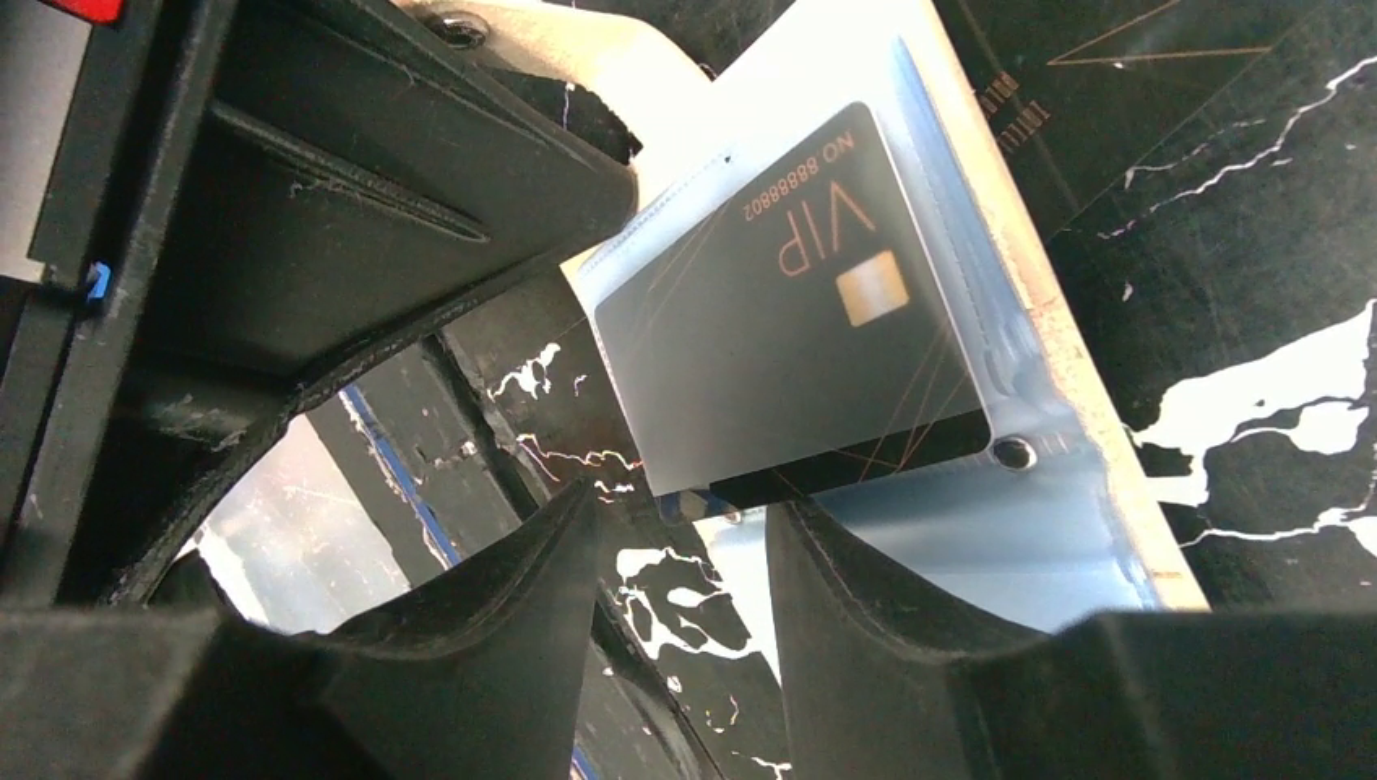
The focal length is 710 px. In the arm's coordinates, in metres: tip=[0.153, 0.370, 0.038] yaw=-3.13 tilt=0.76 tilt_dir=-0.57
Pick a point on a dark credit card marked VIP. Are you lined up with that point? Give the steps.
Dark credit card marked VIP: at (791, 372)
Where the gripper would land, going straight down: (694, 477)
Gap right in the picture: about 0.020 m
Gap up in the picture: about 0.031 m
Picture right, in the arm's axes = (cos(yaw), sin(yaw)) = (cos(-3.13), sin(-3.13)) = (-1.000, -0.012)
Picture up, in the arm's axes = (-sin(yaw), cos(yaw)) = (0.012, -1.000)
Move = gap right * picture right + gap up * picture up = 0.020 * (-1.000, -0.012) + 0.031 * (0.012, -1.000) = (-0.020, -0.031) m
New position = tip + move = (0.153, 0.370) + (-0.020, -0.031) = (0.133, 0.339) m
Distance to move = sqrt((-0.020)^2 + (-0.031)^2) = 0.037 m
Lined up (within 0.02 m)? 0.037 >= 0.02, so no
